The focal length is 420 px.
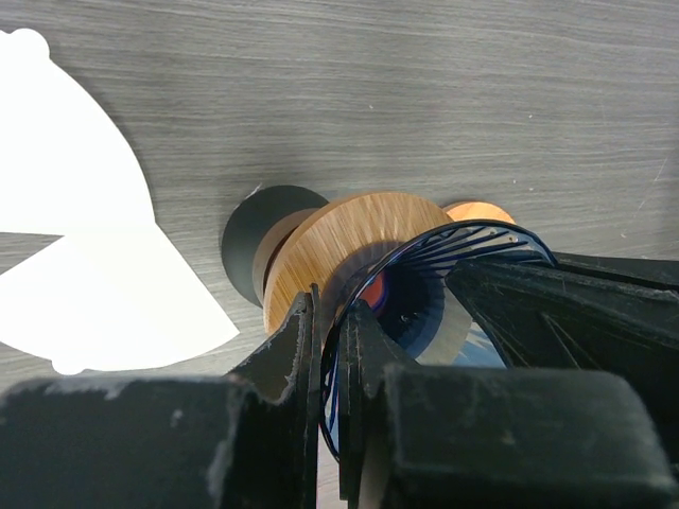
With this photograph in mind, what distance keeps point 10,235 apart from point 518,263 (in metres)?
0.28

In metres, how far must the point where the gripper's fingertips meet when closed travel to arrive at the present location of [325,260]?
0.02

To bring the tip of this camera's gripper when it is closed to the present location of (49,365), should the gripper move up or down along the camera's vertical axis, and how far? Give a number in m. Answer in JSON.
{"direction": "down", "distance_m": 0.052}

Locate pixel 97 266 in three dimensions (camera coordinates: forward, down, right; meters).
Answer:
(0.263, 0.006, -0.155)

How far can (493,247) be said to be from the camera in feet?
0.50

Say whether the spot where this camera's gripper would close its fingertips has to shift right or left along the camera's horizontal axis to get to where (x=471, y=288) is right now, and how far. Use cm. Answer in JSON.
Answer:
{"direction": "right", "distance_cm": 5.2}

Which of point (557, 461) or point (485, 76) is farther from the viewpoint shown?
point (485, 76)

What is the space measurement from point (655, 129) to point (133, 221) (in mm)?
494

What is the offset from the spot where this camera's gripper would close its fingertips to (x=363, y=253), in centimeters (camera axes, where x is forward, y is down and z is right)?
(1.7, -1.9, 1.2)

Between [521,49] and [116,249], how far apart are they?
0.35 m

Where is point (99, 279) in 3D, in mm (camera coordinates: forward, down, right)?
(265, 15, -155)

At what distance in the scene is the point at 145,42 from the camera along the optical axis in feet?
0.82

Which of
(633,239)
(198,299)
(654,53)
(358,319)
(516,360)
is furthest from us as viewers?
(633,239)

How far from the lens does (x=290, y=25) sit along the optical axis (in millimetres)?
277

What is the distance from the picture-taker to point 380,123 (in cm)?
31.4

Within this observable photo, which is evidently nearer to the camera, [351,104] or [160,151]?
[160,151]

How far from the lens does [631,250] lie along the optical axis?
0.45 metres

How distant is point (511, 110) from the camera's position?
35.4 cm

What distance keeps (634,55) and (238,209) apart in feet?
1.31

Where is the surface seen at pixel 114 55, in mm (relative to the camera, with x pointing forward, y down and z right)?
(245, -120, -135)

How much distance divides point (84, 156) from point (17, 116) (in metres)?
0.04

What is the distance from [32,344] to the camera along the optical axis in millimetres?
259

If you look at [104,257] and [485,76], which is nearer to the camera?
[104,257]

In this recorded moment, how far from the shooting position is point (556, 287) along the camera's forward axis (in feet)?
0.42

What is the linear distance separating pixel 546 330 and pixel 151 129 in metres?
0.25

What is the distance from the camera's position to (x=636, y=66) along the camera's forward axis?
39.6 cm

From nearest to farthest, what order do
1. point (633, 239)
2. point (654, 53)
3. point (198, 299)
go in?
point (198, 299) < point (654, 53) < point (633, 239)
